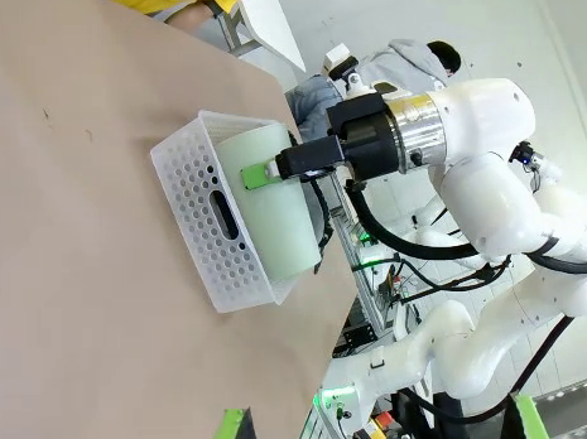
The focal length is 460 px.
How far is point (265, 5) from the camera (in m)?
1.318
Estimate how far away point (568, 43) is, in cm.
277.2
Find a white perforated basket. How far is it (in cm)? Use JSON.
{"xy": [186, 160], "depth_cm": 43.1}
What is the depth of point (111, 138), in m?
0.386
